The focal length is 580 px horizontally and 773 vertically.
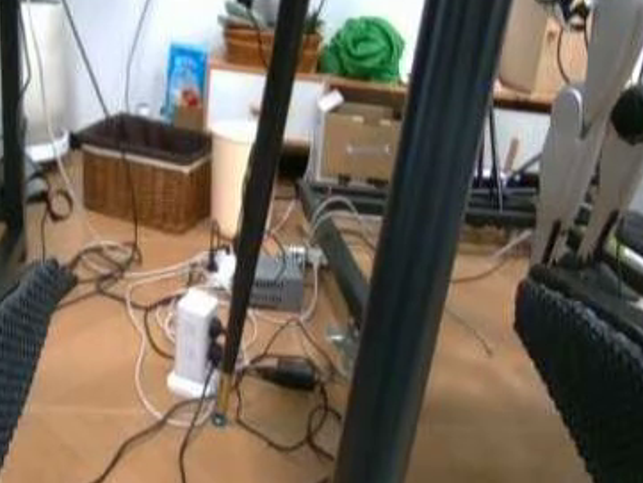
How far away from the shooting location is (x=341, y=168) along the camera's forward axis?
2.28 m

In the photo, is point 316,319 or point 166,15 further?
point 166,15

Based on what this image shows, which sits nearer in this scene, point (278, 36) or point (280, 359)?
point (278, 36)

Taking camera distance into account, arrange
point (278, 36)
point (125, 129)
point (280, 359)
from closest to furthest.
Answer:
1. point (278, 36)
2. point (280, 359)
3. point (125, 129)

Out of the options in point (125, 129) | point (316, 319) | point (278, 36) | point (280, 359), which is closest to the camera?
point (278, 36)

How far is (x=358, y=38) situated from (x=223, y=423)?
1.56 m

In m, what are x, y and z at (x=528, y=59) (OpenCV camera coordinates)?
(0.875, -0.582, 2.644)

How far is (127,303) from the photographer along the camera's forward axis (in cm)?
148.8

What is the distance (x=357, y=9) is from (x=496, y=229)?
0.95 m

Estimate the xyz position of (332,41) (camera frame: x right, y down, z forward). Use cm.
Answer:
(3.7, -62.2, 246.1)

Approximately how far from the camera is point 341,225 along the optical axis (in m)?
2.19

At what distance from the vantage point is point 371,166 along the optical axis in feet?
7.55

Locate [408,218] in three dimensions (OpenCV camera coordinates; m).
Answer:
(0.050, -0.010, 0.353)

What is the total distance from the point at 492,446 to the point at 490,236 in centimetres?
118.3

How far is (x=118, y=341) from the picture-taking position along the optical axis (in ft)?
4.41

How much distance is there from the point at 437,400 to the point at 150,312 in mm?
740

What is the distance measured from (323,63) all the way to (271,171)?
1529 millimetres

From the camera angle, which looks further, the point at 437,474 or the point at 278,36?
the point at 437,474

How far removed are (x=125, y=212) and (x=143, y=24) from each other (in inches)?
32.85

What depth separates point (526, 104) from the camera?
2.60 m

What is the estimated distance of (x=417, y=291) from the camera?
359 mm

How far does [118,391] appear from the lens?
3.917 ft

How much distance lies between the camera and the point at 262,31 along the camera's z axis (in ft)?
7.51
